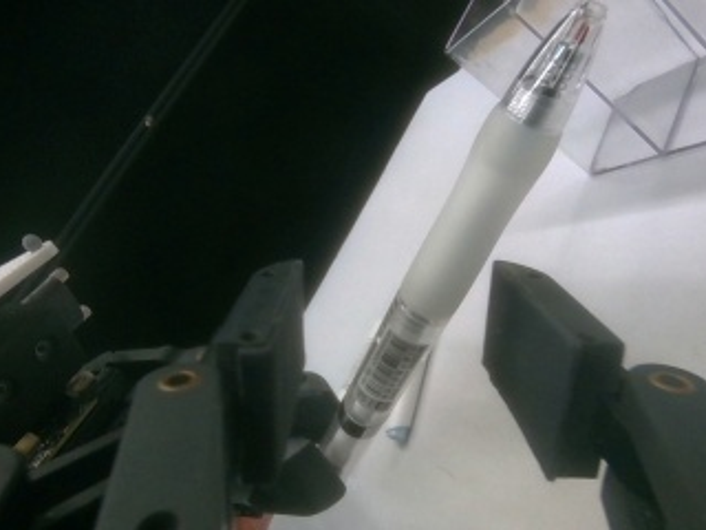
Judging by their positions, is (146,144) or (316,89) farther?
(316,89)

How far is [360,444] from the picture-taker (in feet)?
0.390

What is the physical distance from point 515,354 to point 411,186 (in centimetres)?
39.9

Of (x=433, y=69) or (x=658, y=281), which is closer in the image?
(x=658, y=281)

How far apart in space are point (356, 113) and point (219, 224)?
49.7 cm

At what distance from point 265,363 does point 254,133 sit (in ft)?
4.228

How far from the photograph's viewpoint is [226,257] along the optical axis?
1.243 meters

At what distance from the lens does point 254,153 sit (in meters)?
1.279

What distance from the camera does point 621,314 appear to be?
188mm

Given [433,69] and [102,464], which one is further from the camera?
[433,69]

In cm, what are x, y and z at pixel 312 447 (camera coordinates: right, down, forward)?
(-1.0, 4.6, 12.0)

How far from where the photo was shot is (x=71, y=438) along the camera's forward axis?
162 millimetres

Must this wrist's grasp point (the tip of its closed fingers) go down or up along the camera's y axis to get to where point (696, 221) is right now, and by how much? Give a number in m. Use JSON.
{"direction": "up", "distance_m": 0.025}

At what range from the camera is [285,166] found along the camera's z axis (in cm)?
130.2

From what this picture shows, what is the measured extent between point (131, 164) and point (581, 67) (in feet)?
4.210

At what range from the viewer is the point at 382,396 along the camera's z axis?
105 mm

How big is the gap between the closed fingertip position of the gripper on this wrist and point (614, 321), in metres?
0.123

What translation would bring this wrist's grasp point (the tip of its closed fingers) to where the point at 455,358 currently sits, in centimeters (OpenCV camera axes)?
(4.8, 4.3, 15.0)

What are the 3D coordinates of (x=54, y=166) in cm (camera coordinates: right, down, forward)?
(-71.7, -23.5, 113.7)

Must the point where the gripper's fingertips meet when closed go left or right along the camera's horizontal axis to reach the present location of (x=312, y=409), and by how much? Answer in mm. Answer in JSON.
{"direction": "left", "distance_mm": 20}

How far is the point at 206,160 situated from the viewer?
124.2cm

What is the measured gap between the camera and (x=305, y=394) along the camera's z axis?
13.7 centimetres

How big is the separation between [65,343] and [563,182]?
0.254 m

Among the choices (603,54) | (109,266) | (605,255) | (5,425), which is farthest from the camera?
(109,266)

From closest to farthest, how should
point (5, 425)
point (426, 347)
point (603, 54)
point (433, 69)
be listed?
1. point (426, 347)
2. point (5, 425)
3. point (603, 54)
4. point (433, 69)

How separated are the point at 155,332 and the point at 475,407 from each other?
111.6cm

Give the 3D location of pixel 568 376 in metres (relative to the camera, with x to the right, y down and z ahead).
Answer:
(0.032, 0.017, 0.071)
